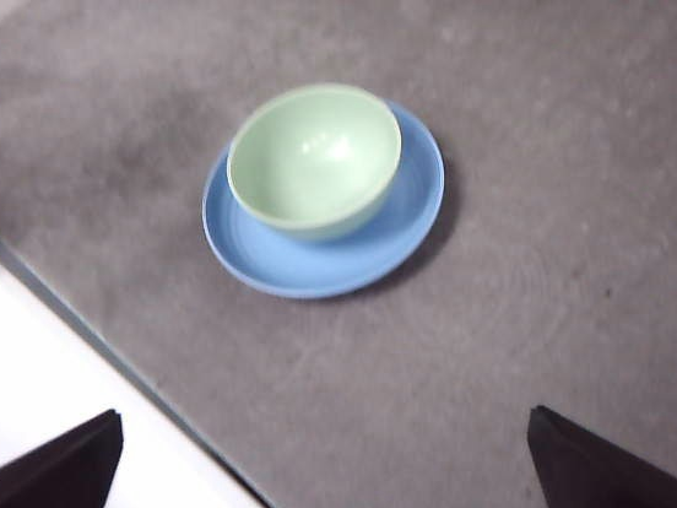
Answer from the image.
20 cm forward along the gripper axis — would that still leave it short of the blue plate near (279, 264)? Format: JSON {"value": true}
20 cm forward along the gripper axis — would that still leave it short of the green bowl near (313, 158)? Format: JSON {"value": true}
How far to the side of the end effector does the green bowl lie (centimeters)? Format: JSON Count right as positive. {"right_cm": -1.0}
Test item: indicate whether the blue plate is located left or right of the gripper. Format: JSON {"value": "left"}
